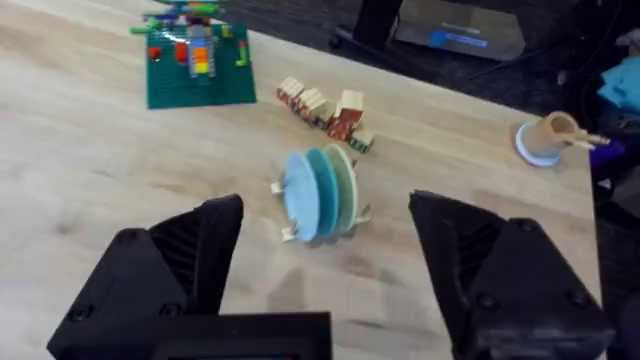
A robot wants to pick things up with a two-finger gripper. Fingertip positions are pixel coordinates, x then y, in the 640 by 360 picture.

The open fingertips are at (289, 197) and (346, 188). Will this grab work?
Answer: Yes

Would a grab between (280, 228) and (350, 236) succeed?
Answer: No

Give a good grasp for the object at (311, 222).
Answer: [[277, 163], [332, 152]]

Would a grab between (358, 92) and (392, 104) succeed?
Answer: No

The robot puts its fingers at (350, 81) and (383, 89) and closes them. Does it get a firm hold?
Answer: No

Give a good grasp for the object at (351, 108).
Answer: [[330, 103], [365, 115]]

